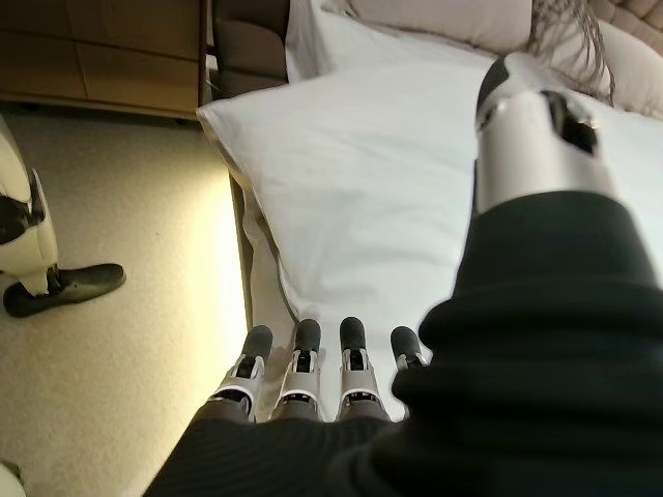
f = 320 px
Q: Can you tell me whether the point at <306, 310> or the point at <217, 132> is closer to the camera?
A: the point at <306, 310>
Q: Can you tell me whether the point at <426, 299> or the point at <39, 304> is closer to the camera?
A: the point at <426, 299>
Q: If I drew a straight line from the point at <217, 132> to the point at <426, 299>, how long would it be?
A: 38.4 cm
Q: need distance the point at <306, 310> to the point at <39, 304>
A: 64.8 cm
